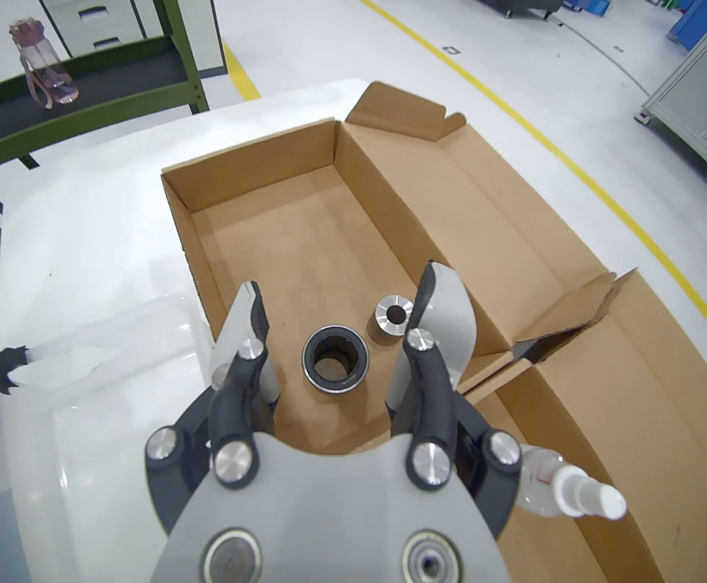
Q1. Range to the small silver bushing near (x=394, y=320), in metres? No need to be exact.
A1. 0.25

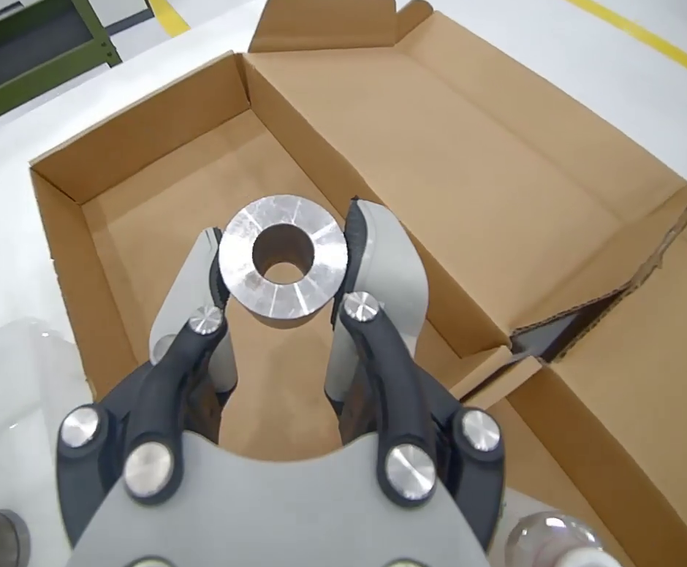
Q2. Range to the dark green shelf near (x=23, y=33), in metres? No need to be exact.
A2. 0.70

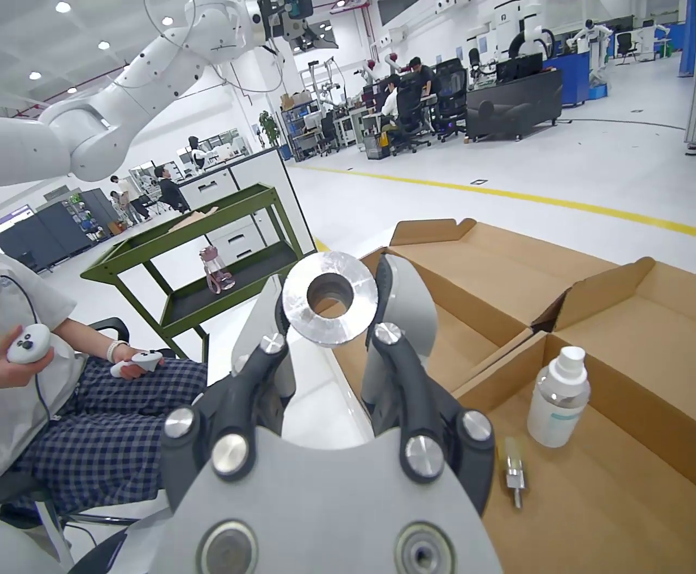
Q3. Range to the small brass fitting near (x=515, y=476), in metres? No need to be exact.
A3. 0.22

